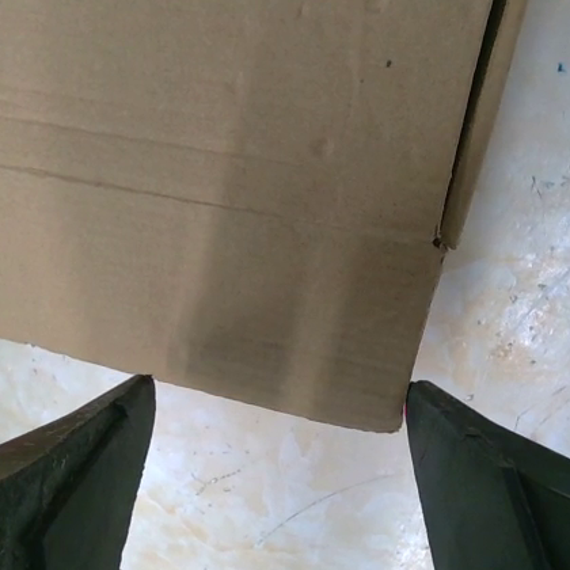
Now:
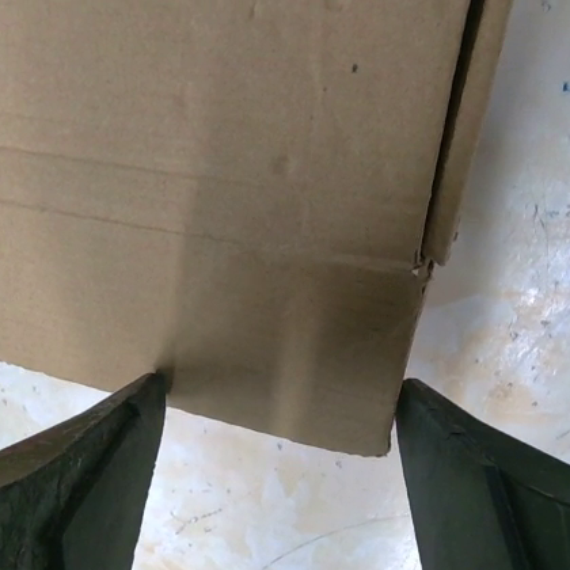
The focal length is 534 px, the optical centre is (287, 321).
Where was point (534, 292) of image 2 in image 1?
[531, 257]
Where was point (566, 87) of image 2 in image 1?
[561, 68]
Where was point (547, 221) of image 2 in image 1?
[544, 192]
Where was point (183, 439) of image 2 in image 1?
[205, 403]
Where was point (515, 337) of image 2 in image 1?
[514, 299]
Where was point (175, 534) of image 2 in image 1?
[196, 494]
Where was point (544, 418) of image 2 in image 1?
[542, 376]
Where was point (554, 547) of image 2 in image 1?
on the gripper
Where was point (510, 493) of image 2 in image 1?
on the gripper
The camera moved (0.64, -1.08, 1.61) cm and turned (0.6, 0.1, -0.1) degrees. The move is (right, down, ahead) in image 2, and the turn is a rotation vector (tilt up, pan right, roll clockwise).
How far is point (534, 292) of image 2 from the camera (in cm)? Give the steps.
Same point in image 1: (531, 257)
Lens distortion: small
Without the rotation = (531, 257) rotated by (-0.6, -0.1, 0.1) degrees = (530, 263)
Parallax in y = 263 - 292 = -29 px
Pixels from centre = 263 - 321 = -58 px
Depth = (focal length * move down - pixels from centre * move ahead) / parallax = (534 * (-1.08) - (-58) * 1.61) / (-29) = (-576.72 - (-93.38)) / (-29) = -483.34 / (-29) = 16.7 cm
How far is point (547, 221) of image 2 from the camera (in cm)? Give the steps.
Same point in image 1: (544, 192)
Lens distortion: small
Without the rotation = (544, 192) rotated by (-0.6, -0.1, 0.1) degrees = (542, 198)
Parallax in y = 198 - 221 = -23 px
Pixels from centre = 198 - 321 = -123 px
Depth = (focal length * move down - pixels from centre * move ahead) / parallax = (534 * (-1.08) - (-123) * 1.61) / (-23) = (-576.72 - (-198.03)) / (-23) = -378.69 / (-23) = 16.5 cm
